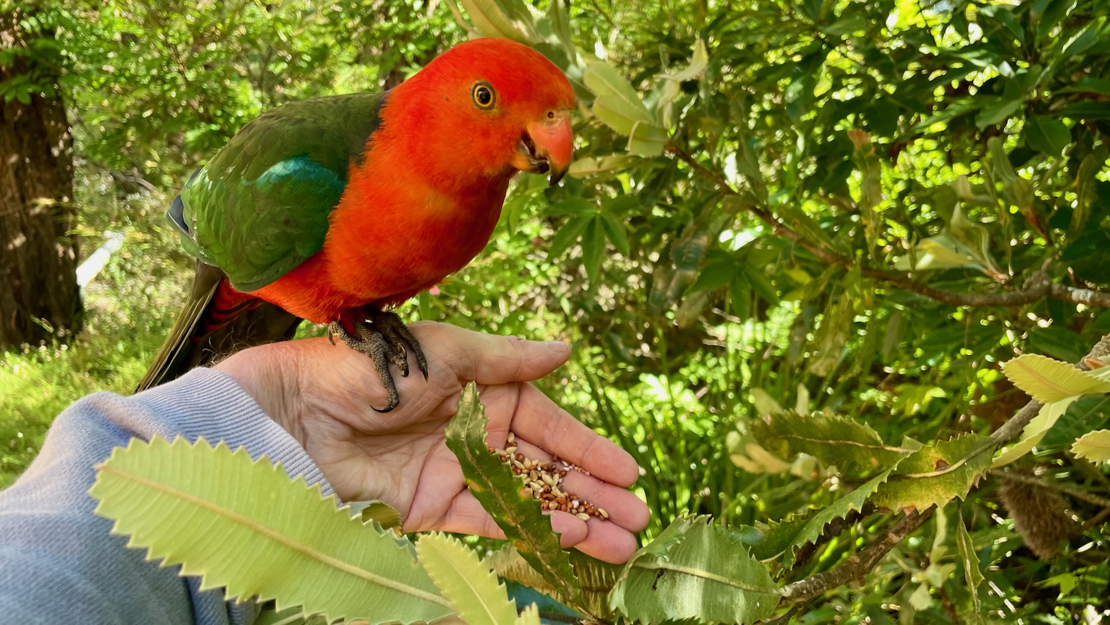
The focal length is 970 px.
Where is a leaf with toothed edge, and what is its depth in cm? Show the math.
Pixel: (510, 500)
Edge pixels: (459, 402), (583, 611)
Apparent size = √((583 - 459)² + (611 - 402)²) = 243 px
Actual size ≈ 7.5 cm
Distance = focal length × actual size / apparent size = 970 × 7.5 / 243 = 29.9 cm
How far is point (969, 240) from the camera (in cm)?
43.3
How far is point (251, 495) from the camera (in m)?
0.24
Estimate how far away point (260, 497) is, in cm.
24.0
